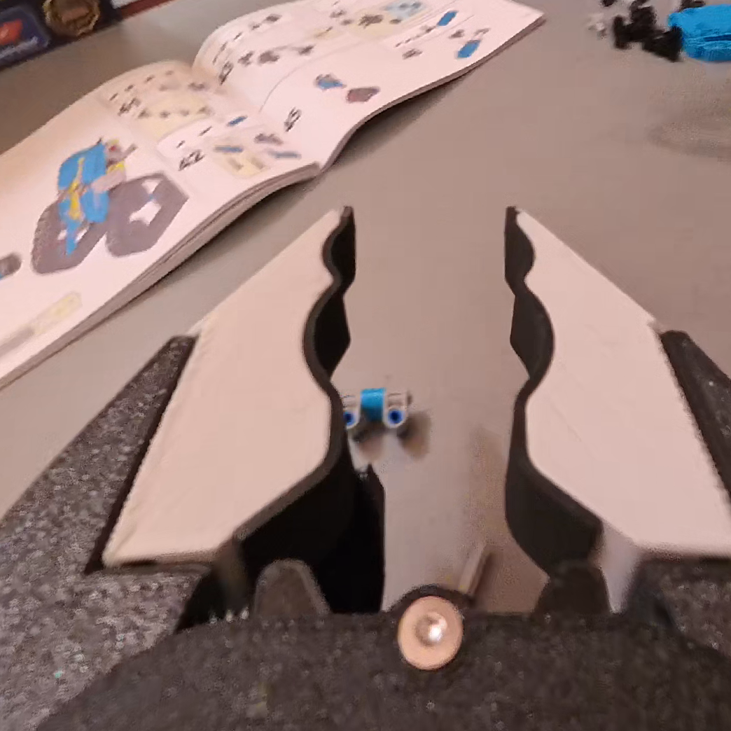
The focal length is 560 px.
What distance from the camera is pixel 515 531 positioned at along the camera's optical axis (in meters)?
0.08

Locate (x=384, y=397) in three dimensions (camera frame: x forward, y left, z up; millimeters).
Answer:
(199, -9, -9)

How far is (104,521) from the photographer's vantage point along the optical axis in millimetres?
73

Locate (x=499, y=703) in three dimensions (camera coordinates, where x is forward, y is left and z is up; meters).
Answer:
(0.052, -0.012, -0.027)

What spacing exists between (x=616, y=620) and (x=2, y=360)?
0.25 metres

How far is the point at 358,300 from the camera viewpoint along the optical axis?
23.7cm

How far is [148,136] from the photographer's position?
0.28 m

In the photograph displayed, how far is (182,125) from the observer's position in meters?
0.28

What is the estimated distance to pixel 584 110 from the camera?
0.27 metres

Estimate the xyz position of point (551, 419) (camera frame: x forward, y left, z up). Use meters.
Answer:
(0.077, -0.026, -0.007)

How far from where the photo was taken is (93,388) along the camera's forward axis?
238 millimetres

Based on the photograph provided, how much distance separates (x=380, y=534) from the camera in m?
0.20

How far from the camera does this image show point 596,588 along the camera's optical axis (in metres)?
0.06
